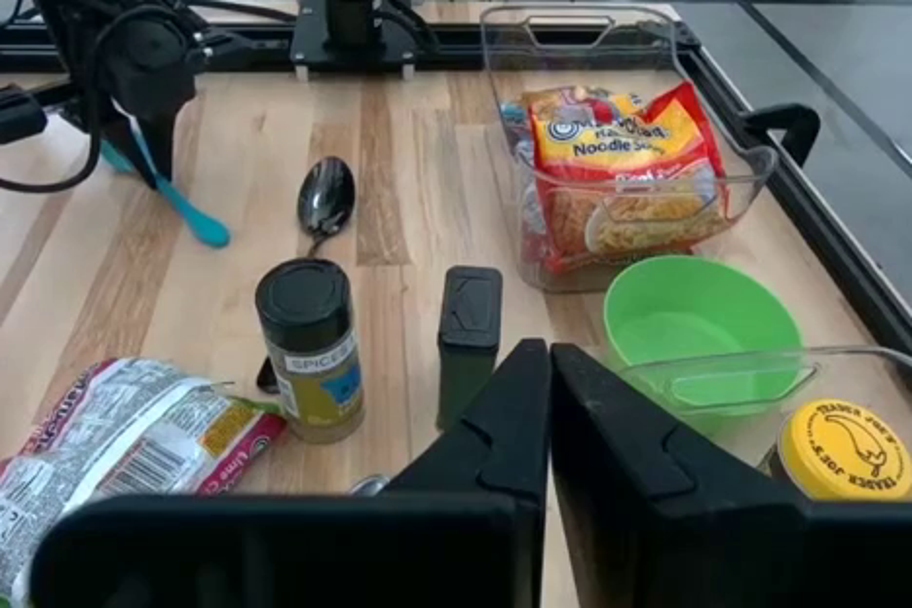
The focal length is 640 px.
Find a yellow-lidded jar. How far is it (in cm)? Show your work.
Pixel: (844, 458)
Edges: (776, 450), (905, 450)
Span in the image = 905 - 776 = 129 px
Physical span ~ 4.9 cm
Distance = focal length * physical span / span in the image = 640 * 4.9 / 129 = 24.3 cm
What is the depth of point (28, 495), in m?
0.284
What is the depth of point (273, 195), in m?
0.510
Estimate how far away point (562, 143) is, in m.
0.423
